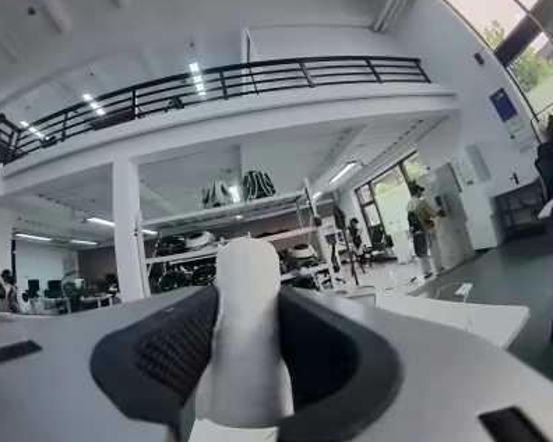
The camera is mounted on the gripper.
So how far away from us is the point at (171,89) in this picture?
Depth: 7.9 feet.
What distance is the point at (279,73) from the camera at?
I'd estimate 8.9 feet.
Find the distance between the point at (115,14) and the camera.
Somewhere near 7.5 feet.
